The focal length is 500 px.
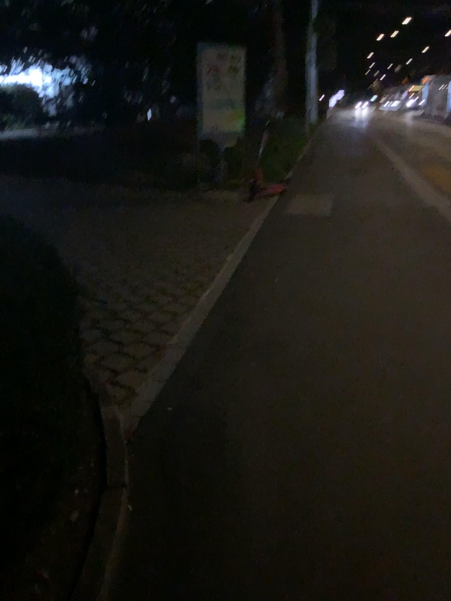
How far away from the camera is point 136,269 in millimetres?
4613

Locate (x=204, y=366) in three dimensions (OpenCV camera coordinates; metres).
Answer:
(-0.12, 0.43, 2.95)

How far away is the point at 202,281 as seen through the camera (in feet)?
14.3

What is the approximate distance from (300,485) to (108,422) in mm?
903

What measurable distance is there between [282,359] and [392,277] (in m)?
1.89

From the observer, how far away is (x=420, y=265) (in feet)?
15.4

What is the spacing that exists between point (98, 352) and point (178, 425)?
0.90m

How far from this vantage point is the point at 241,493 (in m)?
1.96

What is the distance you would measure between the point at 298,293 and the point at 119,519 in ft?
8.71

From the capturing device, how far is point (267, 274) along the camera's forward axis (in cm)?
453

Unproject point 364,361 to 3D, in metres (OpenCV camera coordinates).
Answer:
(0.83, 0.40, 2.97)

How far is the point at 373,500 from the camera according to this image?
1.93 meters

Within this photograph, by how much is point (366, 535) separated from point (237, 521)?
18.1 inches

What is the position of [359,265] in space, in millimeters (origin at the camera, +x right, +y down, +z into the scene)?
(1275, -271, 4738)

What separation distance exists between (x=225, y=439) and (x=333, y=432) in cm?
51

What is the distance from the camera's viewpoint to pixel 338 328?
3.42 m

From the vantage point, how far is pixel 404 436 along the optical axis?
230cm

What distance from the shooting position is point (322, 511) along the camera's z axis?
6.14 feet
